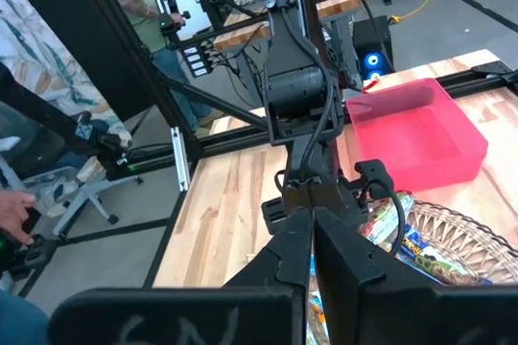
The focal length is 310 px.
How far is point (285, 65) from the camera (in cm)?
33.6
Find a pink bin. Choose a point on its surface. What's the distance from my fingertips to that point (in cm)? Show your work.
Where the fingertips would meet: pixel (316, 223), depth ≈ 10.9 cm
Pink bin: pixel (417, 133), depth ≈ 63.0 cm
Ahead = object depth − fingertip depth = 63.0 − 10.9 = 52.1 cm
Right of the fingertips ≈ 25.5 cm
Down from the fingertips ≈ -9.3 cm
Total distance = √(ahead² + right² + down²) = √(52.1² + 25.5² + (-9.3)²) = 58.7 cm
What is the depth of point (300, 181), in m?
0.309
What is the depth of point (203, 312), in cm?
3.4
